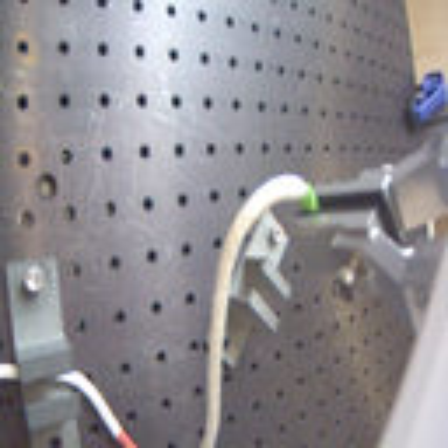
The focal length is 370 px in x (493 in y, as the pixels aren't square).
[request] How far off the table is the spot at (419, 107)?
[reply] approx. 1.7 cm
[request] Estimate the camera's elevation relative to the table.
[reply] approx. 21.1 cm
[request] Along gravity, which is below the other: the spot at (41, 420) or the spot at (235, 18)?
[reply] the spot at (235, 18)
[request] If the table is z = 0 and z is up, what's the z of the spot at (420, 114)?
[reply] approx. 2.0 cm
